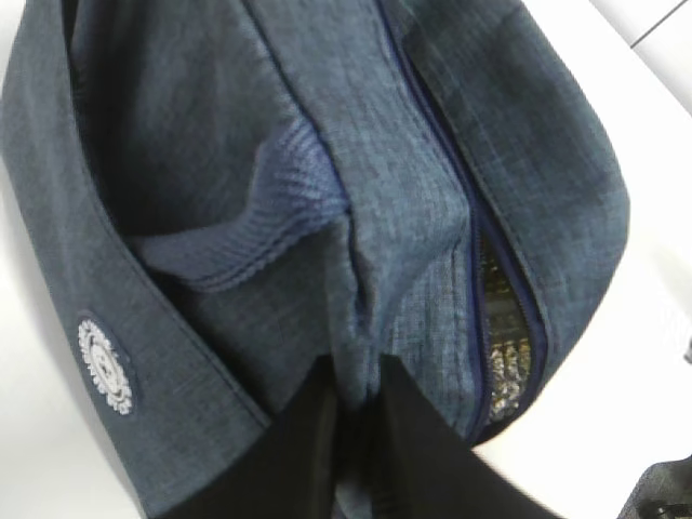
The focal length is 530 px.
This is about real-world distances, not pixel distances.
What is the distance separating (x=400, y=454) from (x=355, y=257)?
0.110 feet

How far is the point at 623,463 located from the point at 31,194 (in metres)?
0.37

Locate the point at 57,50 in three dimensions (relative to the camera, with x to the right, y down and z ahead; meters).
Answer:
(-0.086, -0.057, 0.161)

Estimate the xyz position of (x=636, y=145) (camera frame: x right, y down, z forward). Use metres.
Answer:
(0.320, -0.106, 0.591)

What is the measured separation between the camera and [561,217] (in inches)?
6.42

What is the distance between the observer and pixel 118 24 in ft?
0.49

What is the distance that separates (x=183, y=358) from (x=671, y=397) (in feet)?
1.31

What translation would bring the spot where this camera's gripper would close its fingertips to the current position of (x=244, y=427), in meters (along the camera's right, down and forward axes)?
(-0.026, 0.007, 0.003)

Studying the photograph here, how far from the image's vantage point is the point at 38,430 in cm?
21.7

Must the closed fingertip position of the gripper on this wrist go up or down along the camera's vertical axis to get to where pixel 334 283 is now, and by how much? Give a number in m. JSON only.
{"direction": "up", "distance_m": 0.028}

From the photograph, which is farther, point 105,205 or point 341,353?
point 105,205

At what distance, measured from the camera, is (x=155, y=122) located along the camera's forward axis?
0.14 meters

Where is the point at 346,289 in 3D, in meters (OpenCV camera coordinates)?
(0.000, 0.008, 0.093)

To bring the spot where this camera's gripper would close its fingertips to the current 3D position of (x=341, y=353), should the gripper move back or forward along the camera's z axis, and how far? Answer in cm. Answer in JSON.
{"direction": "back", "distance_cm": 2.5}

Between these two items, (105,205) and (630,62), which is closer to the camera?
(105,205)

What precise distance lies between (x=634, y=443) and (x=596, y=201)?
27.4 cm

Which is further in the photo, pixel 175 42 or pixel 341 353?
pixel 175 42

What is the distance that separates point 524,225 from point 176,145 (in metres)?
0.10

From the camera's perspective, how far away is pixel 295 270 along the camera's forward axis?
0.340 feet

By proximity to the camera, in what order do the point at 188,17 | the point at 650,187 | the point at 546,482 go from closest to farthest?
the point at 188,17 → the point at 546,482 → the point at 650,187

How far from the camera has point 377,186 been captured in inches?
4.06

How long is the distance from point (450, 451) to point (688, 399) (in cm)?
41.9

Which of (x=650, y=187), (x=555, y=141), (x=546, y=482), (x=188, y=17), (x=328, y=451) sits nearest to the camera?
(x=328, y=451)

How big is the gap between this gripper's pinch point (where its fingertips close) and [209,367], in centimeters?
3.6

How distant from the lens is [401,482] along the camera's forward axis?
7.1 cm

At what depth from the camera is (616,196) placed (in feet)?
0.54

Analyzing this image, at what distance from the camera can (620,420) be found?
366mm
